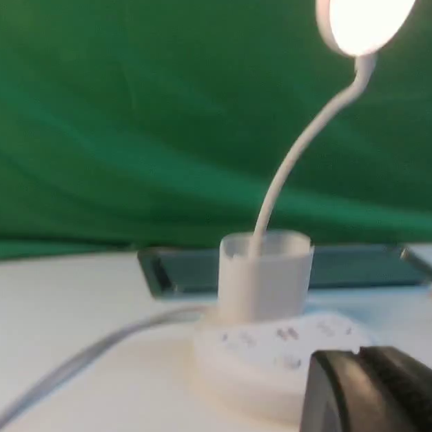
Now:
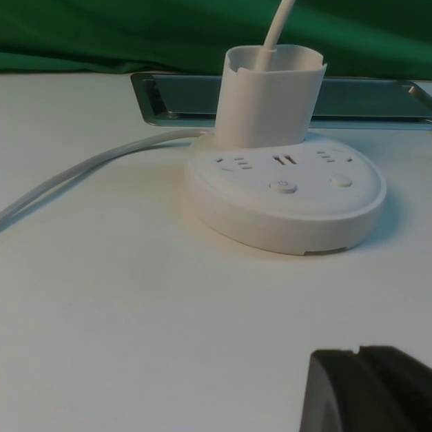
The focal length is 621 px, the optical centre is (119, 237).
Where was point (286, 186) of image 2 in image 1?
[291, 360]
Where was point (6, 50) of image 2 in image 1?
[22, 239]
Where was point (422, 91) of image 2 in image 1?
[414, 255]
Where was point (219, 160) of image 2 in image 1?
[225, 336]
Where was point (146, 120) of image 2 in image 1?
[153, 295]
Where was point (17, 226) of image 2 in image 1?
[35, 412]
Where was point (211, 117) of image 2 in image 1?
[214, 292]
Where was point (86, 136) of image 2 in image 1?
[98, 317]
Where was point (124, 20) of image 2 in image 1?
[128, 206]
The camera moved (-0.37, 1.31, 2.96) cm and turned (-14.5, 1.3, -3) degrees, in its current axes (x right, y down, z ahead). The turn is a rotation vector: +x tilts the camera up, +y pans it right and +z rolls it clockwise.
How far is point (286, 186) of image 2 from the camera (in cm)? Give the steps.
Match in image 1: (291, 360)
Lens distortion: small
Without the rotation = (291, 360) rotated by (14.5, -1.3, 3) degrees = (270, 209)
Parallax in y = 209 - 186 = 23 px
Pixels from centre = 209 - 237 = -28 px
Depth = (focal length * move down - pixels from centre * move ahead) / parallax = (621 * 1.31 - (-28) * 2.96) / 23 = (813.51 - (-82.88)) / 23 = 896.39 / 23 = 39.0 cm
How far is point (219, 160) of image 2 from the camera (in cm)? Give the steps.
Match in image 1: (225, 336)
Lens distortion: small
Without the rotation = (225, 336) rotated by (14.5, -1.3, 3) degrees = (208, 183)
Parallax in y = 183 - 160 = 23 px
Pixels from centre = 183 - 237 = -54 px
Depth = (focal length * move down - pixels from centre * move ahead) / parallax = (621 * 1.31 - (-54) * 2.96) / 23 = (813.51 - (-159.84)) / 23 = 973.35 / 23 = 42.3 cm
